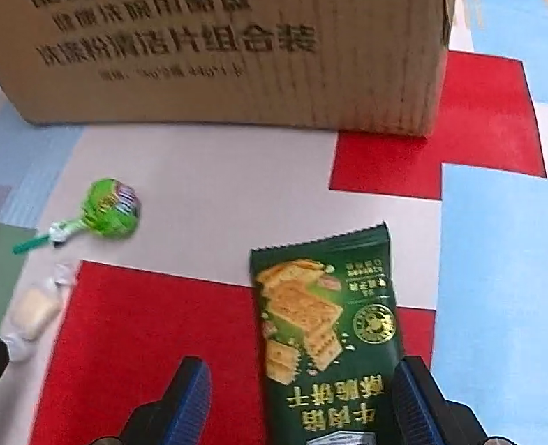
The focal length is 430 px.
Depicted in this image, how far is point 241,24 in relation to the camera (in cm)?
14.6

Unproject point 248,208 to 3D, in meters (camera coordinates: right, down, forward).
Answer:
(-0.011, -0.006, 0.181)

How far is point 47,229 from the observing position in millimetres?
198

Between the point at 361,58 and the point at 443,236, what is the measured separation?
0.246 feet

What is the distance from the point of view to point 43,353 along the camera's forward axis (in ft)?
0.536

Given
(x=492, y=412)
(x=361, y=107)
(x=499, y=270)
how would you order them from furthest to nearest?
(x=361, y=107) → (x=499, y=270) → (x=492, y=412)

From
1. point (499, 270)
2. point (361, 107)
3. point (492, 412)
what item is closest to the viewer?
point (492, 412)

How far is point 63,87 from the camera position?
0.653ft

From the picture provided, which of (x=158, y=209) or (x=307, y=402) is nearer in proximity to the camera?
(x=307, y=402)

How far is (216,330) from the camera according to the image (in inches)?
6.14

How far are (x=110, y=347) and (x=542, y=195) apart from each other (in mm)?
192

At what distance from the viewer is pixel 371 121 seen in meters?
0.178

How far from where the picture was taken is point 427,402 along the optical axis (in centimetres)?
9.0

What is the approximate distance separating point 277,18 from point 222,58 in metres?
0.033

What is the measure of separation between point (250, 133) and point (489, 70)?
5.25 inches

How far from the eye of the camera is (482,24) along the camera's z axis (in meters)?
0.224

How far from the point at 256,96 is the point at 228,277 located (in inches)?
3.07

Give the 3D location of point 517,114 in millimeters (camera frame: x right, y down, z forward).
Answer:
(119, -55, 184)

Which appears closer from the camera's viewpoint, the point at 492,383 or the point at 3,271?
the point at 492,383

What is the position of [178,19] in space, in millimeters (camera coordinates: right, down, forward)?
(-37, -78, 149)

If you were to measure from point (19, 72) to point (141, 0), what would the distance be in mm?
98

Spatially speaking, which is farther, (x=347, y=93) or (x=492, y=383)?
(x=347, y=93)

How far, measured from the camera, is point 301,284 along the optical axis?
0.489 ft
